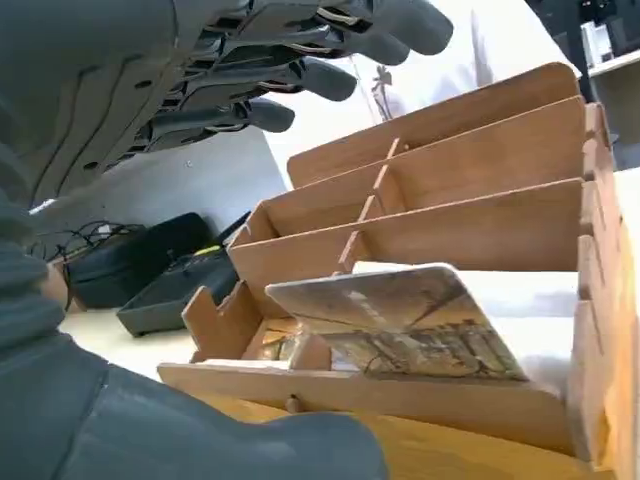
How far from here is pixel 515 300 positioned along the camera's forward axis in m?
0.148

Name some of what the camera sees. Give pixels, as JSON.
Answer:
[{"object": "picture-printed card", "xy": [397, 321]}]

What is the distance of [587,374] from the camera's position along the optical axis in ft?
0.340

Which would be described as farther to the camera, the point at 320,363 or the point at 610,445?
the point at 320,363

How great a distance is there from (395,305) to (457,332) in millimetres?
17

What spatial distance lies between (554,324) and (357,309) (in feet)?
0.220

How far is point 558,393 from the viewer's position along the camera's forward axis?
0.340 feet

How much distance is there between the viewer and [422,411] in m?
0.131

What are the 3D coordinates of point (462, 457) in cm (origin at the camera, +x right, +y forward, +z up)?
(4.2, 12.6, -6.5)

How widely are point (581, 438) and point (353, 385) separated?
2.66 inches

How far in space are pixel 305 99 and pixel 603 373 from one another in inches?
18.66

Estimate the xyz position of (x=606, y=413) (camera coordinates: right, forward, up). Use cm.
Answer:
(7.9, 11.4, -4.8)

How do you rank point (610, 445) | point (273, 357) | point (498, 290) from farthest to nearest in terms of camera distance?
point (273, 357)
point (498, 290)
point (610, 445)

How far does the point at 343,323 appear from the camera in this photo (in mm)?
117

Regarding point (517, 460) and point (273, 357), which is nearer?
point (517, 460)

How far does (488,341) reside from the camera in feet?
0.332

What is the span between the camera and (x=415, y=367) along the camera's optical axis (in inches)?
4.96

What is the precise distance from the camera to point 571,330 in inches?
4.90
